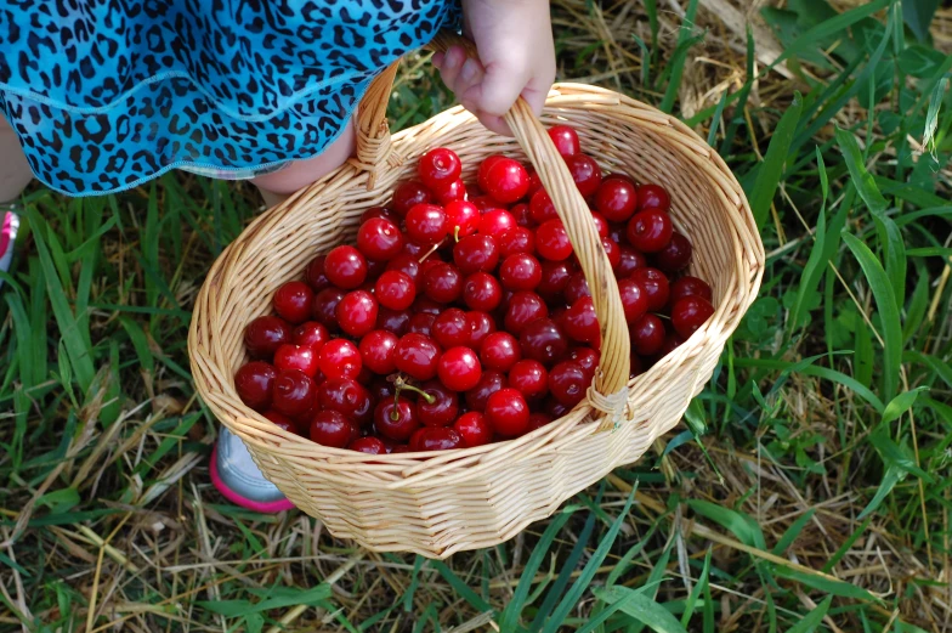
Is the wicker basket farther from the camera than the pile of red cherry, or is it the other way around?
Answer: the pile of red cherry
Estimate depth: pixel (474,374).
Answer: about 692 mm
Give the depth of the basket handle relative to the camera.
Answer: about 609 mm
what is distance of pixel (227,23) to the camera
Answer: about 606 mm
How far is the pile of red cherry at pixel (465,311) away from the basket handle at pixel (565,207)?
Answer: about 139 mm
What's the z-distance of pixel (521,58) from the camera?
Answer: about 624 mm
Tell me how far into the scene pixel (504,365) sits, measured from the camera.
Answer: about 704 mm
